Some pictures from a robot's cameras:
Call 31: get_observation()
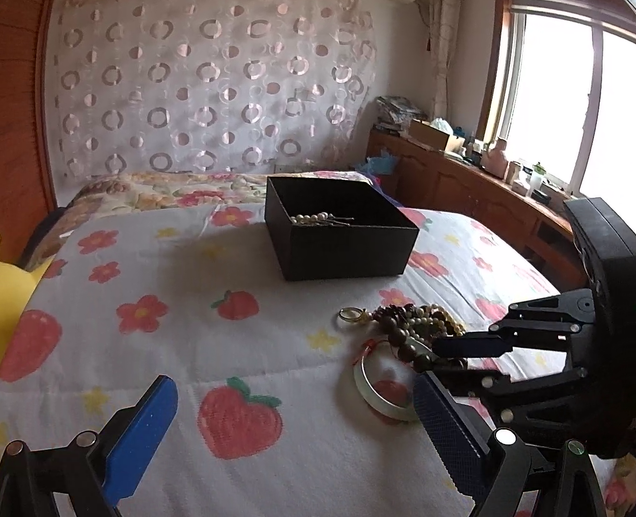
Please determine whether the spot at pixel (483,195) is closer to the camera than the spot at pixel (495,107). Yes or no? Yes.
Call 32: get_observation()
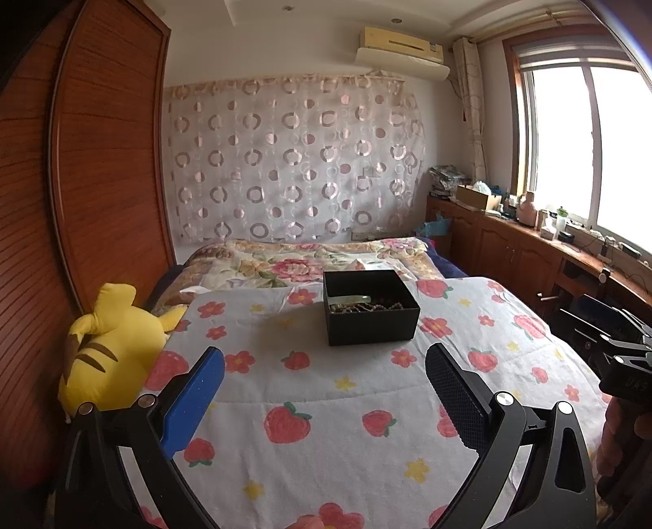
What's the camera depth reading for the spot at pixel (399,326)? Around 0.33 m.
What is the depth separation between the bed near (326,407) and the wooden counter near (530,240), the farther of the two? Around 0.86 m.
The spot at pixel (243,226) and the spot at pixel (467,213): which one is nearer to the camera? The spot at pixel (467,213).
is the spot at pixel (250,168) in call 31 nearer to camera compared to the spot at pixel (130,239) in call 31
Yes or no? No.
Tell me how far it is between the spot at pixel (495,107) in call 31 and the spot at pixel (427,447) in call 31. Around 2.23 m.
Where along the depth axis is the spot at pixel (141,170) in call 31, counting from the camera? Around 1.72 m.
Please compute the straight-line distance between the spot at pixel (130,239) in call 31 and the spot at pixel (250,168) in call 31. Around 1.90 m.
